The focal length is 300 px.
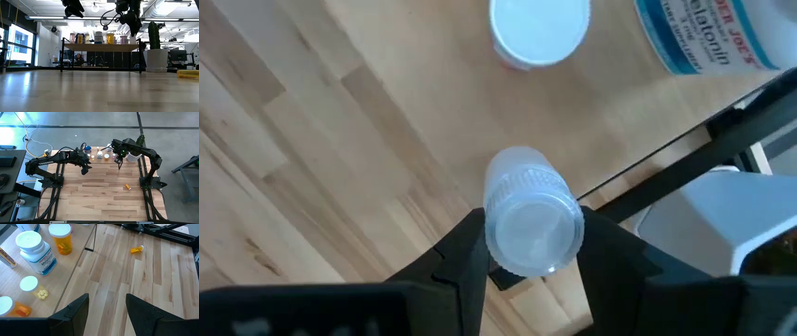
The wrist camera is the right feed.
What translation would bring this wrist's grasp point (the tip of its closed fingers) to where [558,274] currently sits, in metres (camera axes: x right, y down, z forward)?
(0.052, 0.106, 0.239)

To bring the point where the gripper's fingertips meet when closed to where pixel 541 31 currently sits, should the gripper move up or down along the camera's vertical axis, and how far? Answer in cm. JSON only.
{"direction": "up", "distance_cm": 5.5}

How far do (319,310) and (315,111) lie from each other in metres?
0.29

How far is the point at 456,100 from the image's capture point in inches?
5.63

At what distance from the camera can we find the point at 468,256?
7.0 cm

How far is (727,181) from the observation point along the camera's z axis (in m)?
0.26

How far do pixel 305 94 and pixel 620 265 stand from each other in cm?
30.5

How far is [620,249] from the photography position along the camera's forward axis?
7.2 cm

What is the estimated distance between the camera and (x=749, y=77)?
149 mm

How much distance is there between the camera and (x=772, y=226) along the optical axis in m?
0.18

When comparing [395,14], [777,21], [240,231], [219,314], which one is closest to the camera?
[219,314]

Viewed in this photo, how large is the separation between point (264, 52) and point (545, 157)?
0.27m

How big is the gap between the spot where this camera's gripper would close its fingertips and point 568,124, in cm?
6.2

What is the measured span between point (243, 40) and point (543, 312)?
0.41 metres

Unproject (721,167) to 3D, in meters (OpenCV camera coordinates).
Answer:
(0.212, 0.000, 0.293)

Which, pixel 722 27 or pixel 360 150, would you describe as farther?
pixel 360 150

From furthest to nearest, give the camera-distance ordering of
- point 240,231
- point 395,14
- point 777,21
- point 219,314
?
point 240,231 > point 395,14 > point 777,21 > point 219,314

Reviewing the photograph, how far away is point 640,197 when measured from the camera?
0.13 m

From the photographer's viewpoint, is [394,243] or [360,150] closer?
[360,150]

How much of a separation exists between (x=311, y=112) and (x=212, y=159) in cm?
10.5

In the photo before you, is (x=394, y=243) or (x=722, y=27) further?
(x=394, y=243)

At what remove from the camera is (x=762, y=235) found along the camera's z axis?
0.18 metres

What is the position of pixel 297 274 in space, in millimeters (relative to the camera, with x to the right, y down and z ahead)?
(-221, 115, 320)

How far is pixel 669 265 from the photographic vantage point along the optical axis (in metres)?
0.06

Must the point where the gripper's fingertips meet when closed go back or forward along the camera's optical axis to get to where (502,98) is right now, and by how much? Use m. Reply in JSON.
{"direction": "forward", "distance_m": 0.036}

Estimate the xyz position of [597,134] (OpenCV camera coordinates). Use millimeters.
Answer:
(47, -17, 153)

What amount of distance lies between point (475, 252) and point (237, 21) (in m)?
0.32
